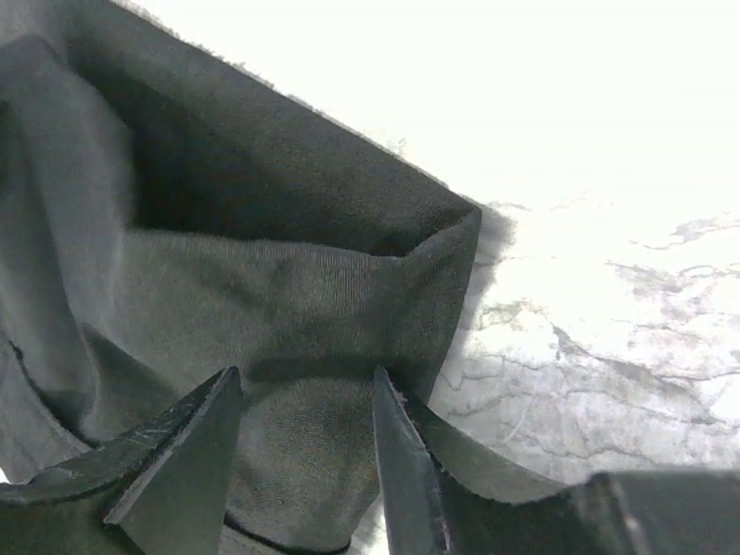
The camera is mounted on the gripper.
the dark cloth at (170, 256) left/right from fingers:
Left: 3.9 cm.
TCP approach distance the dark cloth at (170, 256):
2.7 cm.
